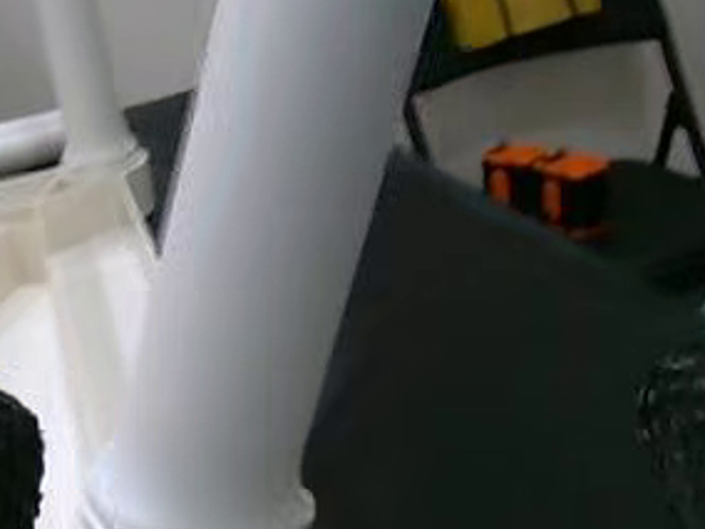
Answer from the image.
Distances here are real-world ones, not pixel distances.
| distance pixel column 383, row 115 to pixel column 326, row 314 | 1 inch. |
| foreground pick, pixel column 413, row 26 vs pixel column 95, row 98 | Pixel column 413, row 26. |
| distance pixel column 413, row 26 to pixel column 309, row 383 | 2 inches. |
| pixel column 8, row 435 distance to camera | 4 inches. |
